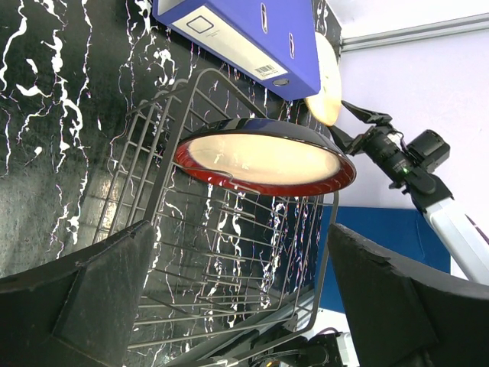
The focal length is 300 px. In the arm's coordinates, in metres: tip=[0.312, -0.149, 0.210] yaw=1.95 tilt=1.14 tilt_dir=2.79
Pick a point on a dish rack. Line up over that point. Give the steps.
Dish rack: pixel (230, 274)
Going straight down, the gripper lands at: (57, 189)
Gap right in the image ≈ 0.254 m
Gap up in the image ≈ -0.169 m
Image right, in the arm's axes = (cos(yaw), sin(yaw)) = (cos(1.95), sin(1.95)) = (-0.370, 0.929)
Image up, in the arm's axes = (-sin(yaw), cos(yaw)) = (-0.929, -0.370)
Move = gap right × image right + gap up × image up = 0.254 × (-0.370, 0.929) + (-0.169) × (-0.929, -0.370) = (0.063, 0.298) m
New position = tip + move = (0.312, -0.149) + (0.063, 0.298) = (0.375, 0.149) m
Length of the move = √(0.063² + 0.298²) = 0.305 m
Lined up to begin with (within 0.02 m)? 0.305 ≥ 0.02, so no
